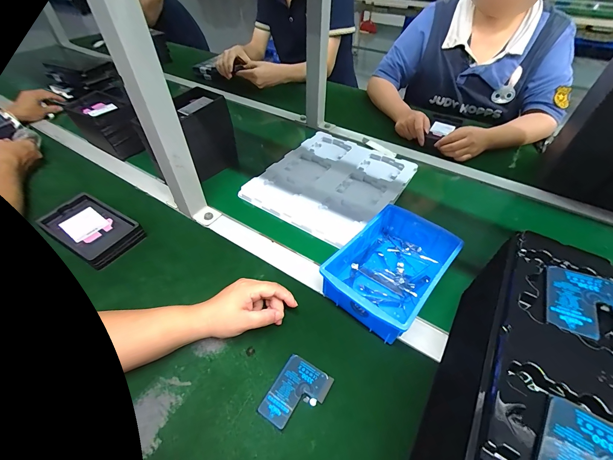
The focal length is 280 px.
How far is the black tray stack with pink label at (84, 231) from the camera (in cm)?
48.6
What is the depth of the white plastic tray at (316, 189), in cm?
61.0
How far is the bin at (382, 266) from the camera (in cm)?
41.9
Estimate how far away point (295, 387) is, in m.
0.33
